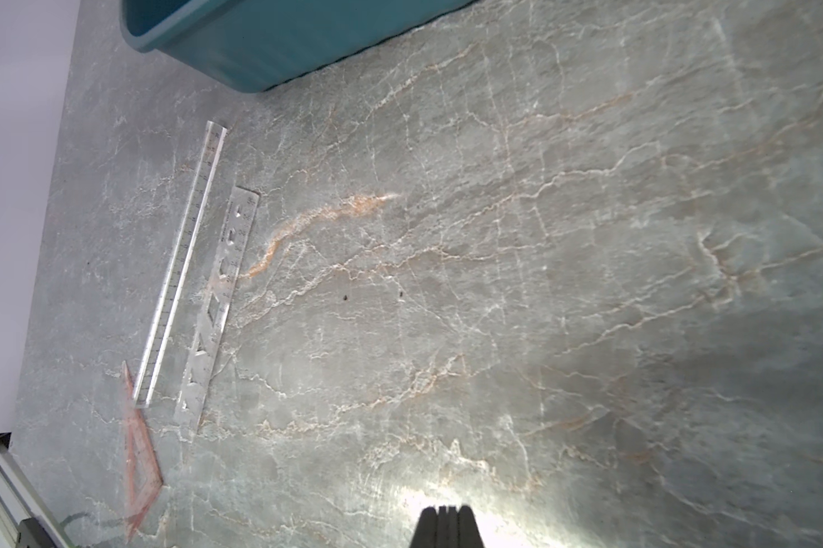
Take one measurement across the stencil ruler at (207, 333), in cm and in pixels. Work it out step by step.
Actual size ≈ 15.9 cm
Endpoints: (183, 424), (246, 189)
Size in the image = √((246 - 183)² + (424 - 189)²) = 243 px
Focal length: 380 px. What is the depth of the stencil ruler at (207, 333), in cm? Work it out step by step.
Depth = focal length × actual size / size in the image = 380 × 15.9 / 243 = 24.9 cm
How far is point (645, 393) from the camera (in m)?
0.123
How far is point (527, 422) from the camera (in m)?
0.141
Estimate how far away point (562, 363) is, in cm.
13.7
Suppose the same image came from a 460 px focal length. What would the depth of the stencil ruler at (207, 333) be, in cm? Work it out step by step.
Depth = focal length × actual size / size in the image = 460 × 15.9 / 243 = 30.1 cm
